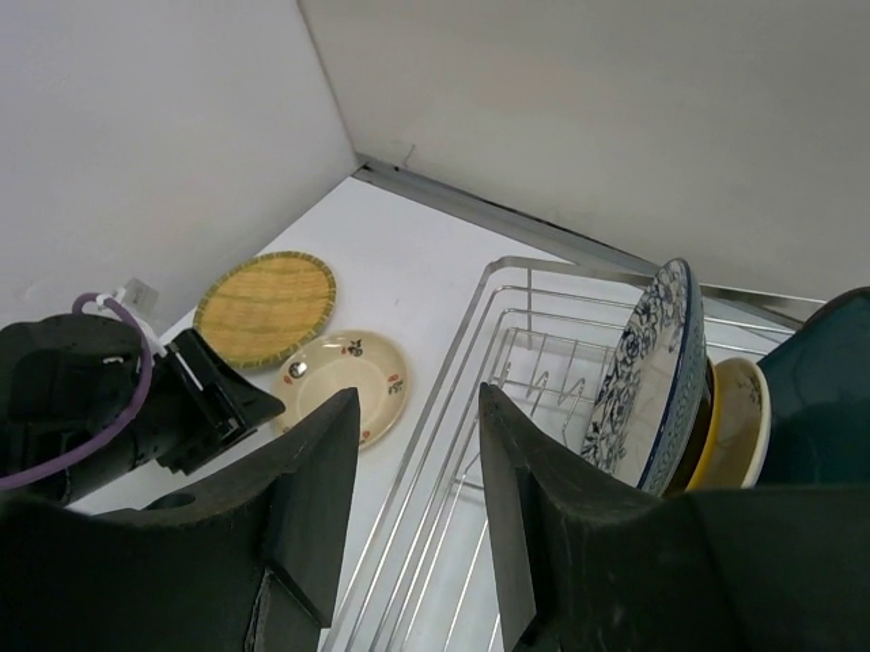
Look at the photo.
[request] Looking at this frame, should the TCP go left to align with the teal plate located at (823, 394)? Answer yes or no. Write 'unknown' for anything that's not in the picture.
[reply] no
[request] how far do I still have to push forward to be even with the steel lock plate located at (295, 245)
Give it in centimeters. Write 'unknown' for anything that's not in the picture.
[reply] unknown
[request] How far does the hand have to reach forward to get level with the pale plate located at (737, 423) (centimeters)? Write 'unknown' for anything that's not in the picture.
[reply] The pale plate located at (737, 423) is 8.5 centimeters ahead.
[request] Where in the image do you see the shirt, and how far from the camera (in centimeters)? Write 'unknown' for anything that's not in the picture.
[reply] unknown
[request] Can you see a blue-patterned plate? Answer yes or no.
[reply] yes
